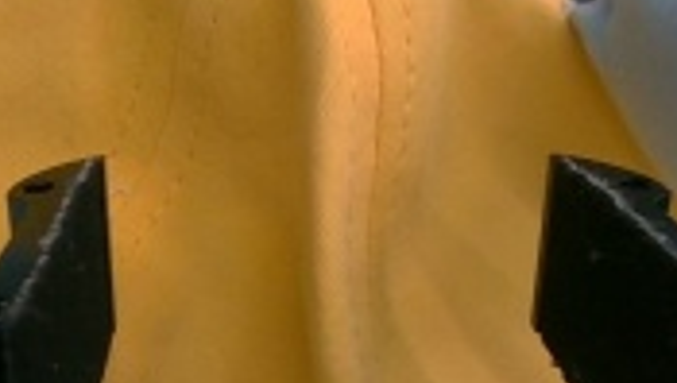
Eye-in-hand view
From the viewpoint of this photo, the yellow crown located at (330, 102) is 107 mm away.
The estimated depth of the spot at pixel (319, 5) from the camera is 107 mm.
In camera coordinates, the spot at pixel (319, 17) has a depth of 107 mm.
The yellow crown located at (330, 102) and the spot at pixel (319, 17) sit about 11 mm from each other.
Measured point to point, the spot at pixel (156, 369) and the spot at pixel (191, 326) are 7 mm apart.
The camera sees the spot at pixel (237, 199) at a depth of 113 mm.
